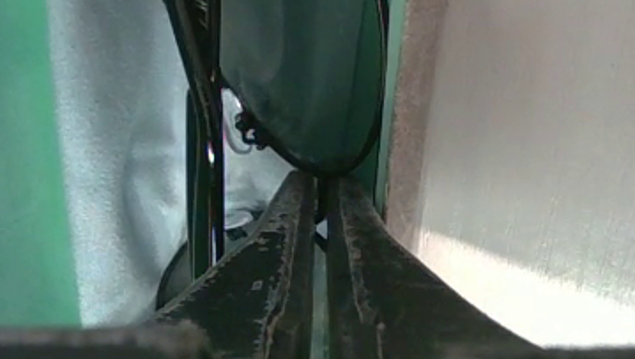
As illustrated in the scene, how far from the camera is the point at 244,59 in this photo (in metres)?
0.145

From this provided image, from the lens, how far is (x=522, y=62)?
0.403 feet

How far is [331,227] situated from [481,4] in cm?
4.4

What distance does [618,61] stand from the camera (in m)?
0.115

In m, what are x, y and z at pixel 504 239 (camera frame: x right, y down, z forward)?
(0.034, 0.011, 0.141)

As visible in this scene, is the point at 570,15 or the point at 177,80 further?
the point at 177,80

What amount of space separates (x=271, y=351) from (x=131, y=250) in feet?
0.343

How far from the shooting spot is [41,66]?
0.152 meters

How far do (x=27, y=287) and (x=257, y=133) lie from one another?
0.065 m

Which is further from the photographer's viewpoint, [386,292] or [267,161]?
[267,161]

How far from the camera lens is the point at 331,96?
14.5 centimetres

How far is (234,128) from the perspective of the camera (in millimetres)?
155

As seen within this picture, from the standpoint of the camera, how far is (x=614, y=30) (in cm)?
11.3

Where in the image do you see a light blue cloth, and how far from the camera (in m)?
(103, 62), 0.143 m

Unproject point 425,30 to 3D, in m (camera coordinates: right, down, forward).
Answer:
(0.018, -0.025, 0.124)

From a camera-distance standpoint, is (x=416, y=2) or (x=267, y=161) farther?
(x=267, y=161)

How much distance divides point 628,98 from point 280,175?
0.071m

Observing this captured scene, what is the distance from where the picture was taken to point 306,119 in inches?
5.85
